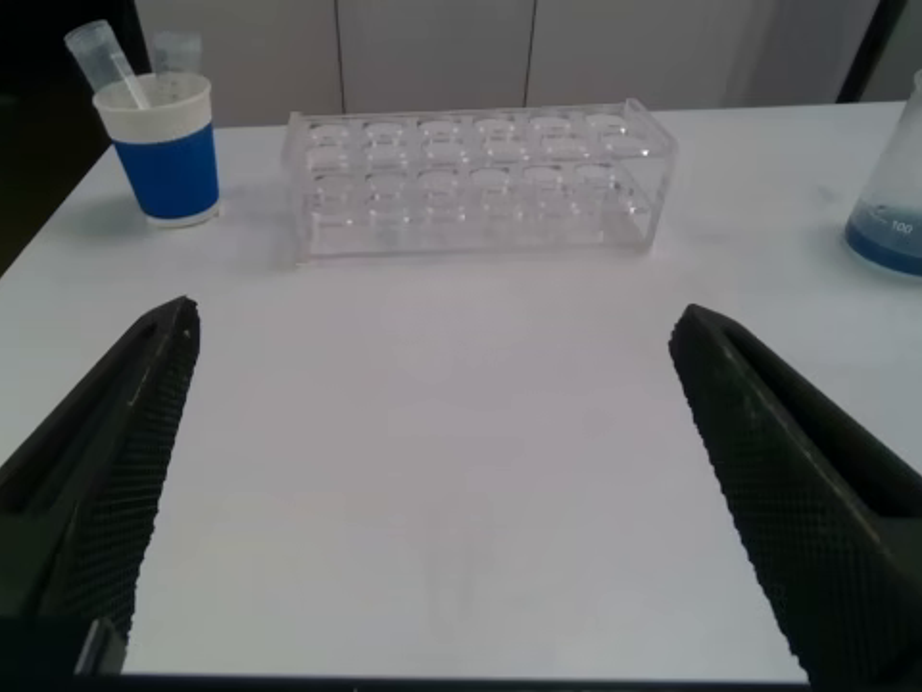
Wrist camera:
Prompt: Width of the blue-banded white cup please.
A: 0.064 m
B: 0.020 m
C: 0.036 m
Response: A

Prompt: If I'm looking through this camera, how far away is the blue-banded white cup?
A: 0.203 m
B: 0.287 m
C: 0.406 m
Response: C

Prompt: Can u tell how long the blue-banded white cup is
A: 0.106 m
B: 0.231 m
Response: A

